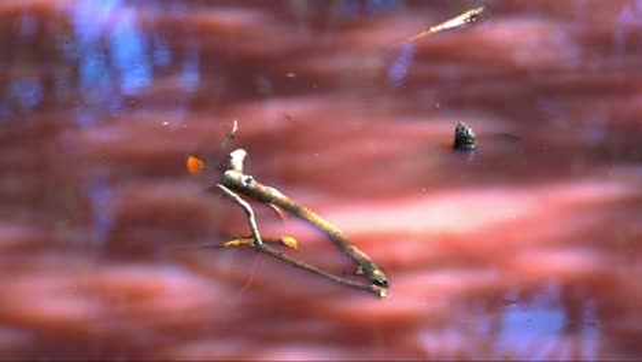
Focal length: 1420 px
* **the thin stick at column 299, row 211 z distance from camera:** 2.536 metres
